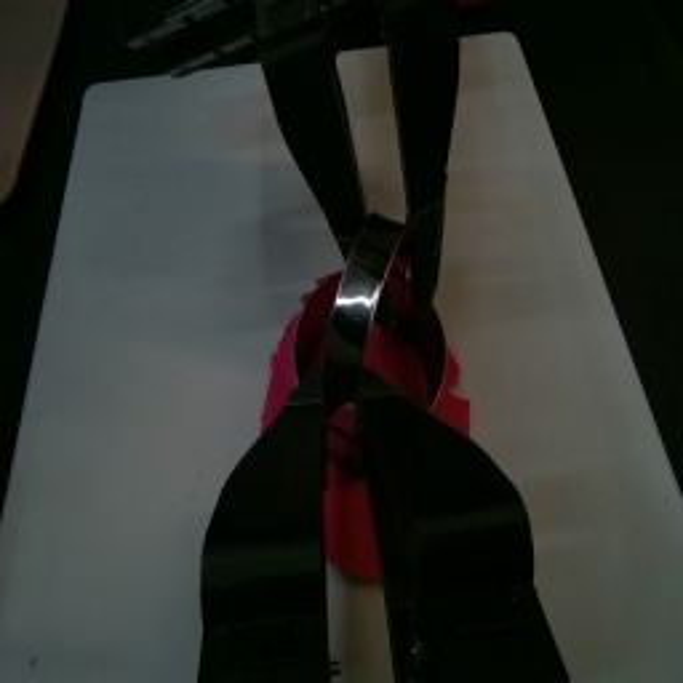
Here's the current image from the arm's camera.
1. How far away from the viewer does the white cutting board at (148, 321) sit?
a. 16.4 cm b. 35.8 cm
a
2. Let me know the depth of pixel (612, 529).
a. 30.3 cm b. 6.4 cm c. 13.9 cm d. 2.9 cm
c
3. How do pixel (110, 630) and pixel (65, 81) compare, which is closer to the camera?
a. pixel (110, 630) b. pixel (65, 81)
a
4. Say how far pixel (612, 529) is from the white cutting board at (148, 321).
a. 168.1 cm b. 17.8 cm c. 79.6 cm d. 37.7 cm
b
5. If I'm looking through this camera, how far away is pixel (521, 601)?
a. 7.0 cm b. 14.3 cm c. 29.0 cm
a
